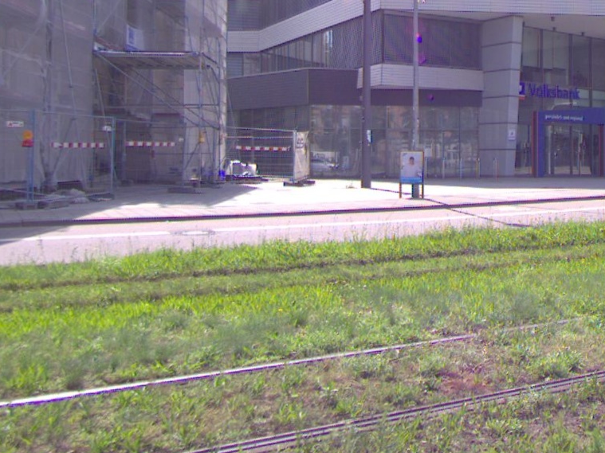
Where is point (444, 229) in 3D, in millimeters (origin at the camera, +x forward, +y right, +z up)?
(12163, 2230, -60)

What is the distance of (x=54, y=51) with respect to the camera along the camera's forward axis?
21537 millimetres

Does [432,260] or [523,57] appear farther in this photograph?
[523,57]

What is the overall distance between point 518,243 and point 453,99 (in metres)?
31.4

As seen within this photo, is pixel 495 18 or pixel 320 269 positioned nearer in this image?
pixel 320 269

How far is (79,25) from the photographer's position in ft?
76.6

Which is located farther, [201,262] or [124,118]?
[124,118]

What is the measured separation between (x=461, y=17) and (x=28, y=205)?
29.5m

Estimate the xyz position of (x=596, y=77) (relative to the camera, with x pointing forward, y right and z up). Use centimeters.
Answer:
(4777, 1891, 910)

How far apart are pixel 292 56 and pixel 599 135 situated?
19.8 metres

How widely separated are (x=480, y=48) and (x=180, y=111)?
62.8 feet

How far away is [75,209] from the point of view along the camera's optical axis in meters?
16.3

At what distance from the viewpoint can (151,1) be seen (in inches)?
1131

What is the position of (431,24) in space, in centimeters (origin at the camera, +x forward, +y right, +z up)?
(3996, 674, 1017)

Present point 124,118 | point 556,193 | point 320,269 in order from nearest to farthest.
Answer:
point 320,269, point 556,193, point 124,118

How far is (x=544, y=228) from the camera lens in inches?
503

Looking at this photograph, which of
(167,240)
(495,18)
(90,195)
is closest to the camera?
(167,240)

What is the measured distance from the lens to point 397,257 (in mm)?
9832

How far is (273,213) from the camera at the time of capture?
657 inches

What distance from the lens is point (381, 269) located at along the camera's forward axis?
8638mm

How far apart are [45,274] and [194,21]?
23.1m

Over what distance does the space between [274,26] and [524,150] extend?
1915cm

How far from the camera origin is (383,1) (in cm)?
3852
